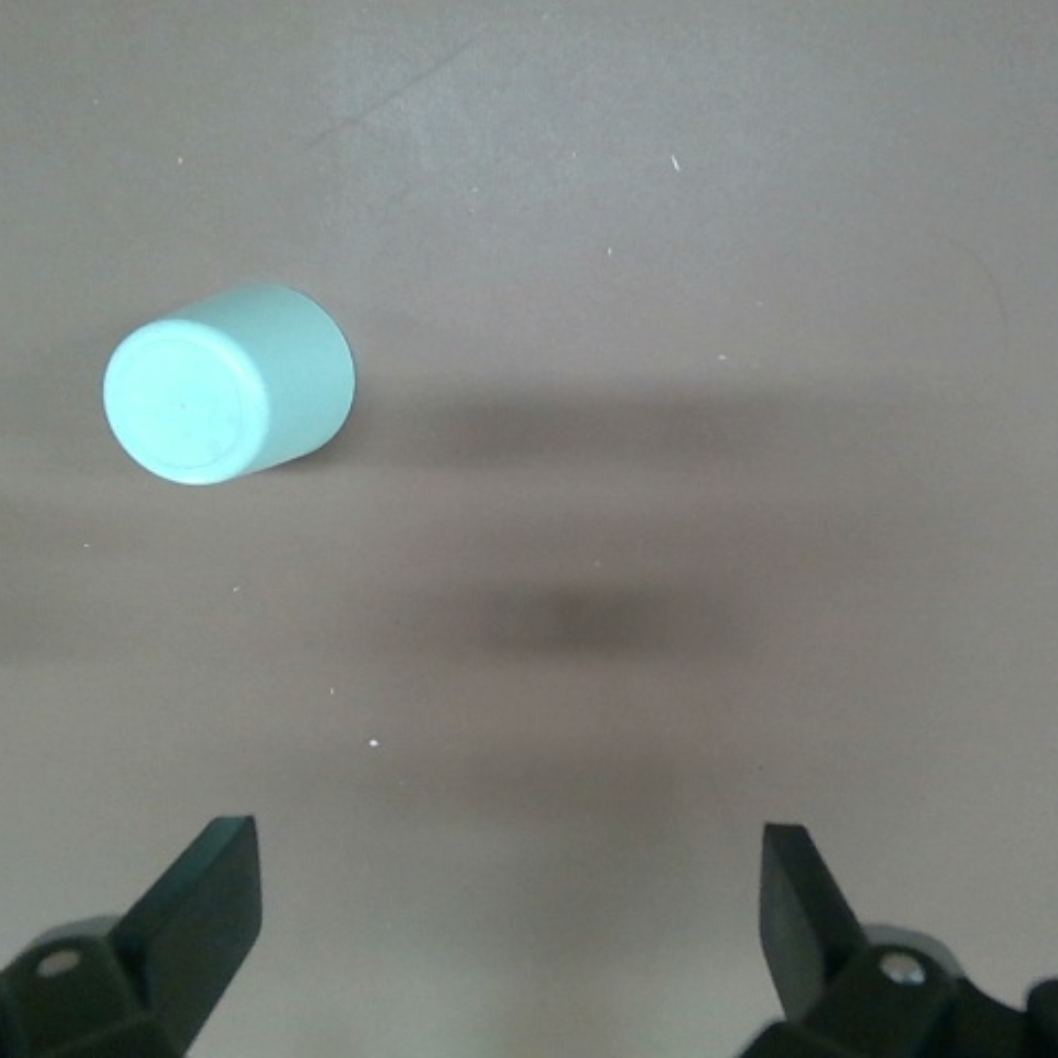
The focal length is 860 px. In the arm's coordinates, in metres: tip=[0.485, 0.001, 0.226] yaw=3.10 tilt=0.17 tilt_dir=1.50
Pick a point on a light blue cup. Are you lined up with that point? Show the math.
Light blue cup: at (223, 391)
Spot straight below the gripper: (546, 520)
Offset right in the image ≈ -0.104 m
Offset up in the image ≈ 0.070 m
Image right, in the arm's axes = (cos(yaw), sin(yaw)) = (cos(3.10), sin(3.10)) = (-0.999, 0.042)
Image up, in the arm's axes = (-sin(yaw), cos(yaw)) = (-0.042, -0.999)
Move = offset right × image right + offset up × image up = -0.104 × (-0.999, 0.042) + 0.070 × (-0.042, -0.999) = (0.101, -0.074) m
New position = tip + move = (0.485, 0.001) + (0.101, -0.074) = (0.586, -0.073) m
Distance to move = √(0.101² + (-0.074)²) = 0.125 m
Lined up (within 0.02 m)? 0.125 ≥ 0.02, so no
